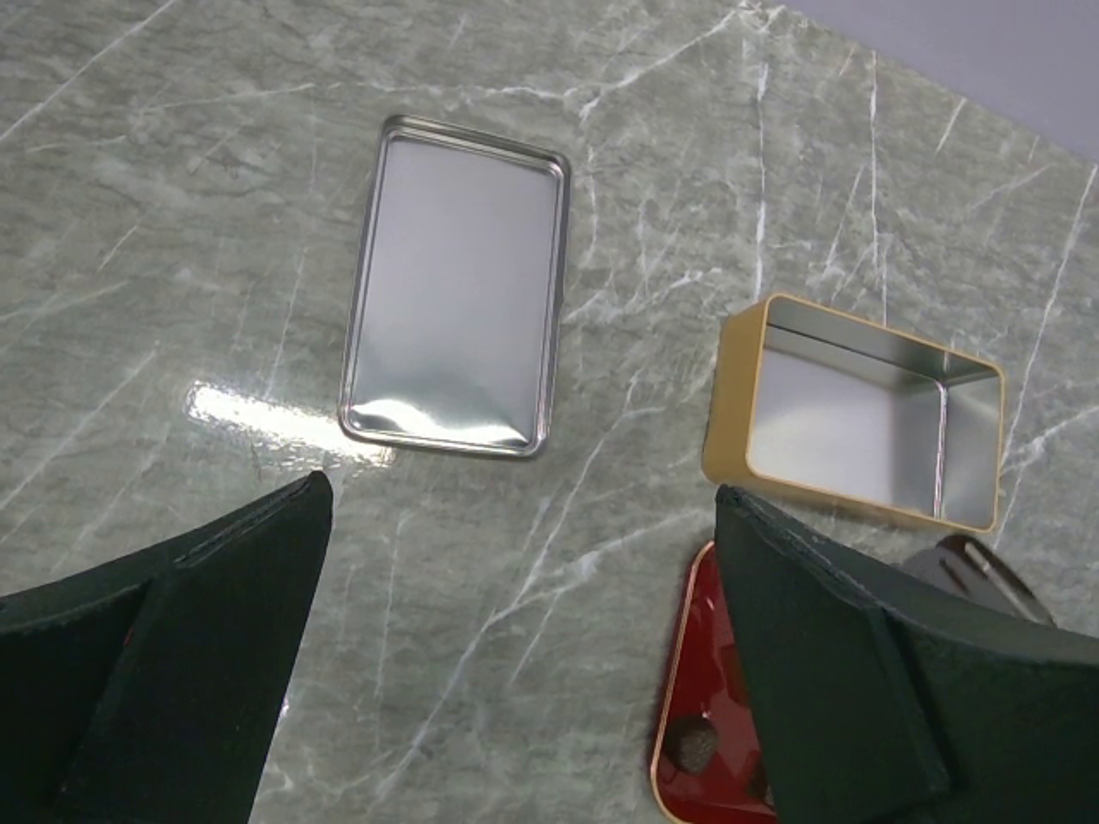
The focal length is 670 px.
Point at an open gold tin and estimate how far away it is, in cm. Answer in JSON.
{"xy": [854, 412], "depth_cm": 47.1}
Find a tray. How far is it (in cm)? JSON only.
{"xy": [696, 687], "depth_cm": 40.5}
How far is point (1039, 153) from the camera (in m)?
0.566
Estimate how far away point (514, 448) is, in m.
0.395
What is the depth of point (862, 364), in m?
0.476
